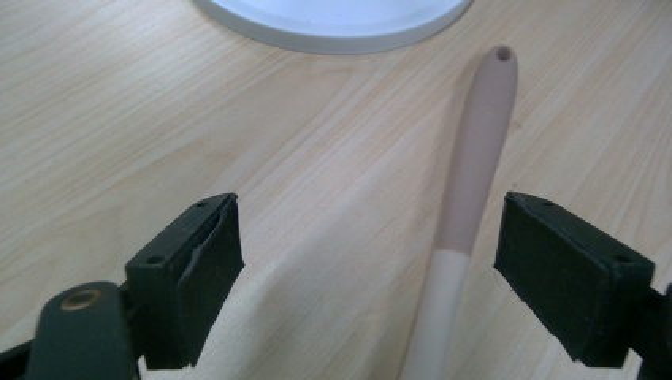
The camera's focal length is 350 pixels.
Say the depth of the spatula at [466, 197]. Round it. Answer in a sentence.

From where the picture was taken, the spatula at [466, 197] is about 17 centimetres away.

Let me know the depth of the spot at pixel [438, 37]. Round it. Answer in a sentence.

The spot at pixel [438, 37] appears at a camera distance of 21 centimetres.

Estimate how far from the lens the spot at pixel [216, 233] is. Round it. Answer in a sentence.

Relative to the camera, the spot at pixel [216, 233] sits at a depth of 8 centimetres.

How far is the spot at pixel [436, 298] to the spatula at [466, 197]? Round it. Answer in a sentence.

The spatula at [466, 197] lies at a distance from the spot at pixel [436, 298] of about 5 centimetres.

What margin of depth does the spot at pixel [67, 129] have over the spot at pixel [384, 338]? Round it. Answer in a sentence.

In this image, the spot at pixel [67, 129] is behind the spot at pixel [384, 338] by roughly 3 centimetres.

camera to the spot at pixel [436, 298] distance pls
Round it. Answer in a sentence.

In this image, the depth of the spot at pixel [436, 298] is roughly 15 centimetres.

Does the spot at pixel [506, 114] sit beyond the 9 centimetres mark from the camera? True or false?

True.

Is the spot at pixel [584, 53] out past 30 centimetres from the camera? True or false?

False.

